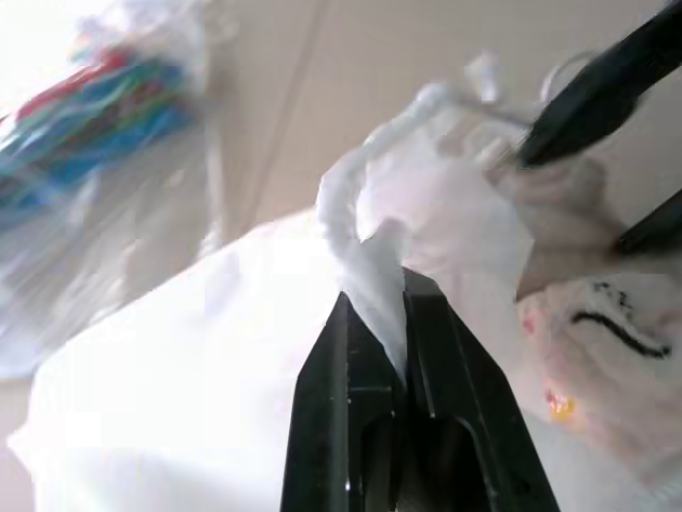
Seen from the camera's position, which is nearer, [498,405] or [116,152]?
[498,405]

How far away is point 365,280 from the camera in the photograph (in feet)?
0.23

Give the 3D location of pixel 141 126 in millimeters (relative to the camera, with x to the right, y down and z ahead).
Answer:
(-132, -86, 285)

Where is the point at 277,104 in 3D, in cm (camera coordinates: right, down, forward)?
(-4.1, -9.8, 27.9)

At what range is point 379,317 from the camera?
2.66 inches

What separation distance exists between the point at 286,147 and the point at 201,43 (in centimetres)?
14.5

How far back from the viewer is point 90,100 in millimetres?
290

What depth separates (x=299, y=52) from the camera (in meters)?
0.31

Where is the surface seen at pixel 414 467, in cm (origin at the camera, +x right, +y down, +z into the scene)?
(1.1, 3.1, 6.2)

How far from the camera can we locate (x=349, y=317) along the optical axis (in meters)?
0.07

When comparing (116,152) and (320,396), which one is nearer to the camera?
(320,396)

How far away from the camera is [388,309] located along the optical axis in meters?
0.07

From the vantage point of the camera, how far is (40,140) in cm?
26.8

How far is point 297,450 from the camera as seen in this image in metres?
0.06

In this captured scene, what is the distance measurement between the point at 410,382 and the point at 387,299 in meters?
0.01

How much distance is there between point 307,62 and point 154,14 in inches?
6.32

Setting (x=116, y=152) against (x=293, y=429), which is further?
(x=116, y=152)

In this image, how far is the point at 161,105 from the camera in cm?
29.3

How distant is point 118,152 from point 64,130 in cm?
3.8

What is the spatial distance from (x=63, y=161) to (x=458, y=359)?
0.946 feet
